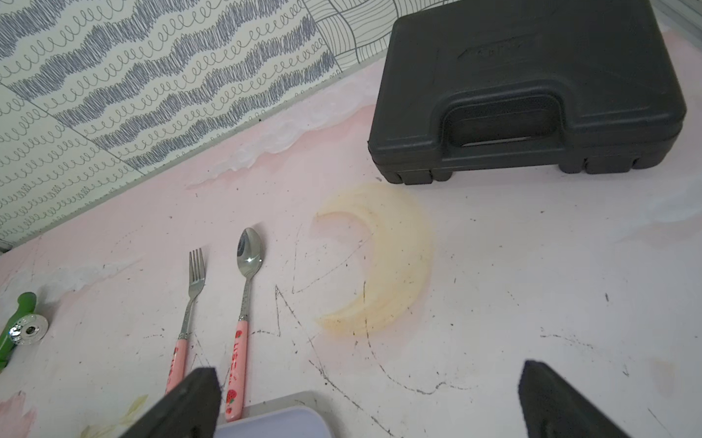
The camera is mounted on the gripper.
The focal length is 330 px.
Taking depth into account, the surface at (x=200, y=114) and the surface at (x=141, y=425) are 54.5 cm apart.
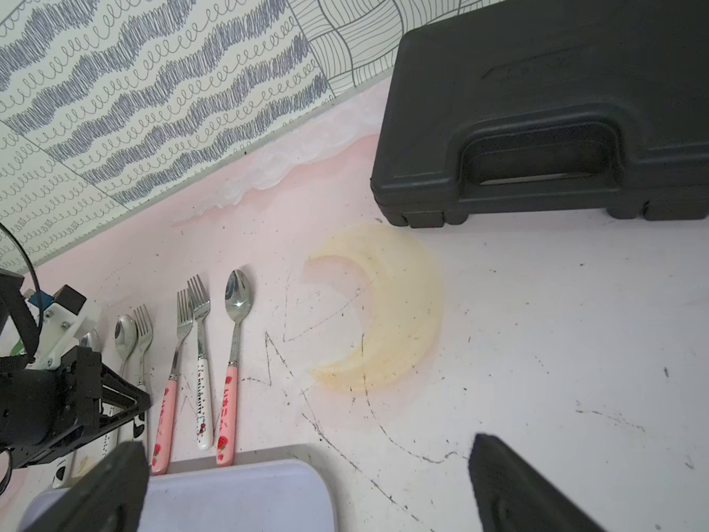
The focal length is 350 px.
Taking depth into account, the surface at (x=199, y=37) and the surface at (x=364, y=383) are 41.9 cm apart.
